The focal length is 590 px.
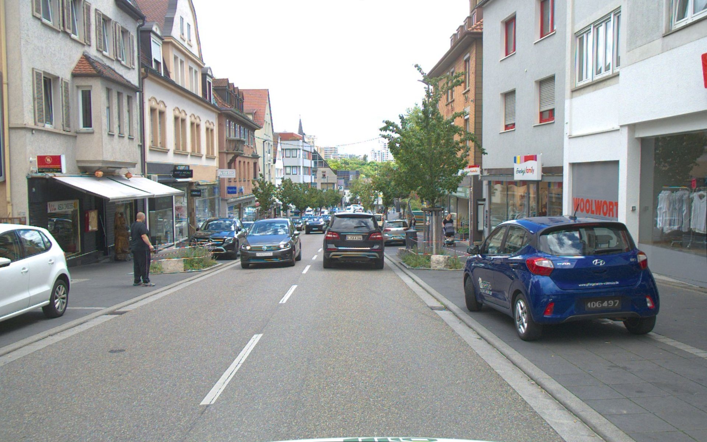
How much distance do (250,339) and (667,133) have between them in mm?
9665

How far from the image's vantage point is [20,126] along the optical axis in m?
16.5

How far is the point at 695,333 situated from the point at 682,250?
205 inches

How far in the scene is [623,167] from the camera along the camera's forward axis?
1379 centimetres

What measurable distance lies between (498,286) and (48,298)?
684 centimetres

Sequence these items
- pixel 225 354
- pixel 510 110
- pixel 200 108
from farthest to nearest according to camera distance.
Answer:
pixel 200 108
pixel 510 110
pixel 225 354

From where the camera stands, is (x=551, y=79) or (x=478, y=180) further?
(x=478, y=180)

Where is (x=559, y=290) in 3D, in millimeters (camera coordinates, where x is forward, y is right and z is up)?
(7078, 2389, -824)

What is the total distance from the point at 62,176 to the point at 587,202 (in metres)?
15.7

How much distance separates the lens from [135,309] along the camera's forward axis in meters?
10.6

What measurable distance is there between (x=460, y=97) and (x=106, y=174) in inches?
780

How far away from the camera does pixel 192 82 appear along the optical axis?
1421 inches

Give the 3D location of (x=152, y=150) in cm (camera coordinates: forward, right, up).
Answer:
(2786, -969, 297)

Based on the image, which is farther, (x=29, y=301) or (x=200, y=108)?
(x=200, y=108)

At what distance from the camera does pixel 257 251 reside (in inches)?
767

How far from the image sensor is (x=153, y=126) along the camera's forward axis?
2874cm

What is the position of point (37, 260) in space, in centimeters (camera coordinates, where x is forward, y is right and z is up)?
(896, -485, -61)

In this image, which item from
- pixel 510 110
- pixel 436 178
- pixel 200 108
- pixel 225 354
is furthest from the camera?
pixel 200 108

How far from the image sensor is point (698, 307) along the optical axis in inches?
356

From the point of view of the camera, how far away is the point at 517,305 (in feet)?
25.6

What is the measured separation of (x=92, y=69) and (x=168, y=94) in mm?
10739

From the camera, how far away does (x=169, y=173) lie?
30.8 m

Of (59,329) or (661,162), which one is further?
(661,162)
